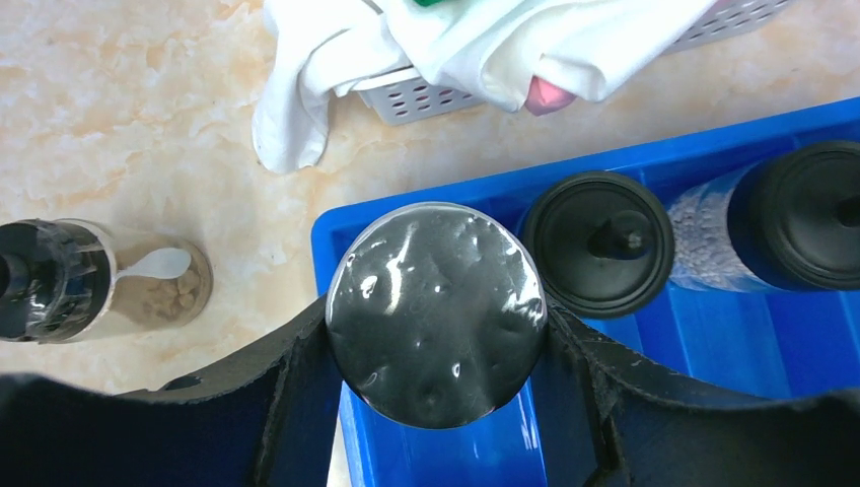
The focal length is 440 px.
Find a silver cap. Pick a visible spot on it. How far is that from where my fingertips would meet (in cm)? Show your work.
Where the fingertips would meet: pixel (437, 300), depth ≈ 14.9 cm
Silver cap: pixel (435, 312), depth ≈ 10.9 cm
Ahead = object depth - fingertip depth = 10.9 - 14.9 = -4.0 cm
Right of the fingertips ≈ 0.0 cm
Down from the fingertips ≈ -0.2 cm
Total distance = sqrt(ahead^2 + right^2 + down^2) = sqrt((-4.0)^2 + 0.0^2 + (-0.2)^2) = 4.0 cm
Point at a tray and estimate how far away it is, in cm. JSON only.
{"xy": [709, 335], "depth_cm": 27.7}
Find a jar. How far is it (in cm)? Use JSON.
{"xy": [72, 284], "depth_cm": 20.2}
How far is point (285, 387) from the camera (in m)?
0.082
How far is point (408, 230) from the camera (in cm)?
11.0
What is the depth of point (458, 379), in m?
0.110
